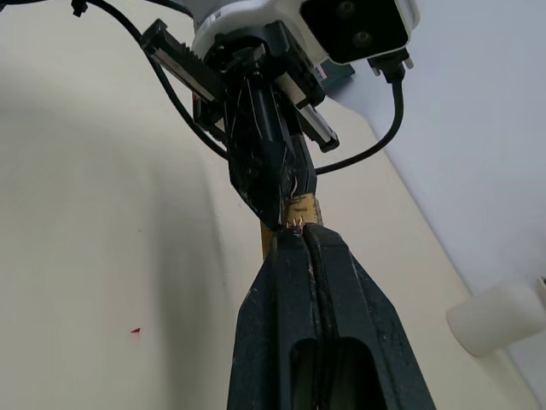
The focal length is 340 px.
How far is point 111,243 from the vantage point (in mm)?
225

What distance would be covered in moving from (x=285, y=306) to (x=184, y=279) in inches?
7.63

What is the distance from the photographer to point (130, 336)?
7.70 inches

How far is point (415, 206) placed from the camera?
0.670m

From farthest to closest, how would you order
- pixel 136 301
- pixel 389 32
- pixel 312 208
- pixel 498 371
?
pixel 498 371, pixel 136 301, pixel 389 32, pixel 312 208

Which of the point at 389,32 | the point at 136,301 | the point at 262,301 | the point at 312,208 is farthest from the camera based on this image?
the point at 136,301

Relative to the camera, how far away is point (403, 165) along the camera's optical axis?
2.389ft

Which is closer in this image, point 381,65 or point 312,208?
point 312,208

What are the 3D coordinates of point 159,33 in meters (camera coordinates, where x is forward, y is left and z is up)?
(0.117, 0.038, 0.060)

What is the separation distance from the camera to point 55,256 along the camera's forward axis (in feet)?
0.649

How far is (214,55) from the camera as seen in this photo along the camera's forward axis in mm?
145

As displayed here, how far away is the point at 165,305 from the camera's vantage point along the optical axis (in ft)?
0.726

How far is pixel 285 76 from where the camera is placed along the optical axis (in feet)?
0.456

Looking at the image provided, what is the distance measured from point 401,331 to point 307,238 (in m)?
0.029

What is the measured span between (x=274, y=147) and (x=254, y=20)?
65mm

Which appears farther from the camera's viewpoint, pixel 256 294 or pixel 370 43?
pixel 370 43

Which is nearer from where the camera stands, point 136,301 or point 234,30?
point 234,30

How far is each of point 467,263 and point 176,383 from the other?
57.6 cm

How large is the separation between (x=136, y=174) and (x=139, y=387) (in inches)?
6.29

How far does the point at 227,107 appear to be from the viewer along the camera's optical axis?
0.447 feet

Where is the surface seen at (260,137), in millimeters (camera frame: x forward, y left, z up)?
(120, 3, 24)

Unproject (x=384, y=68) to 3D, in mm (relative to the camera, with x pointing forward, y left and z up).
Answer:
(163, -56, 66)
